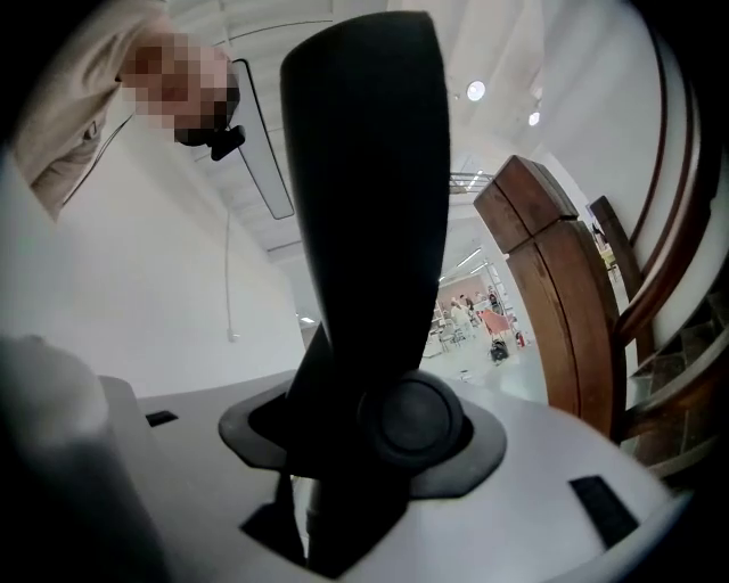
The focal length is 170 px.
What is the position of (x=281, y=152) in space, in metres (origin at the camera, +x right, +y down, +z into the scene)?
(-0.694, -1.154, 1.133)

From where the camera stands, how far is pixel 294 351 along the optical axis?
2344 millimetres

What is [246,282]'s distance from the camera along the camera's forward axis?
5.001 ft

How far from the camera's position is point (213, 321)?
91.3cm

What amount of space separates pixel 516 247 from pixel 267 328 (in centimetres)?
205.9

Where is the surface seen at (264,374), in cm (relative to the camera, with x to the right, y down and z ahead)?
(-90.5, 77.5, 133.9)

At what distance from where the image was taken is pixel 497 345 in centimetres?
258.4

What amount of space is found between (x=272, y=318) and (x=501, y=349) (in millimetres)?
3694

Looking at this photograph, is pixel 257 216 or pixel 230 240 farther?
pixel 257 216

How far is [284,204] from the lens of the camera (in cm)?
127.5

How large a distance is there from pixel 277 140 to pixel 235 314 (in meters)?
1.45

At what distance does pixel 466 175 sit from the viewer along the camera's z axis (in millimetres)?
3221

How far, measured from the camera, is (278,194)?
115.8 centimetres

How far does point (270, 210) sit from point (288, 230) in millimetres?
900

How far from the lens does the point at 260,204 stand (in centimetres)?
155.6

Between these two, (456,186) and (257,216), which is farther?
(456,186)

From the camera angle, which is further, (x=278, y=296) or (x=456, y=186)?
(x=456, y=186)

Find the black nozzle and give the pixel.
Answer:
(366,229)

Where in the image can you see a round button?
[418, 416]
